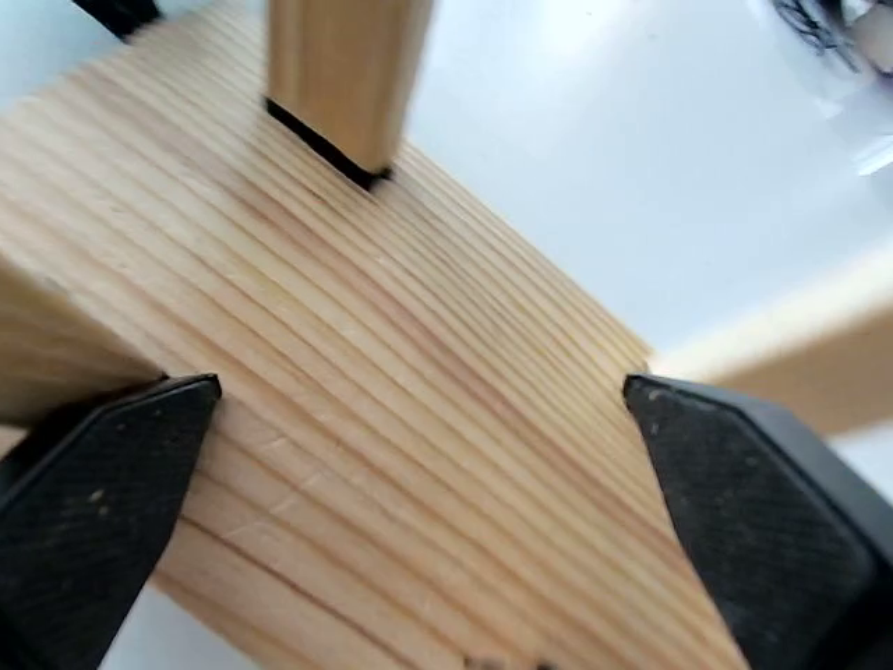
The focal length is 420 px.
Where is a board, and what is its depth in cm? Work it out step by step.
Pixel: (417, 351)
Edge pixels: (187, 608), (511, 230)
Span in the image = sqrt((511 - 187)^2 + (608 - 230)^2) = 498 px
True span ≈ 14.1 cm
Depth = focal length * true span / span in the image = 420 * 14.1 / 498 = 11.9 cm
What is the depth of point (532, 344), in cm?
14.1
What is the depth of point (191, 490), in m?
0.09
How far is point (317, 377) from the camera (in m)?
0.10
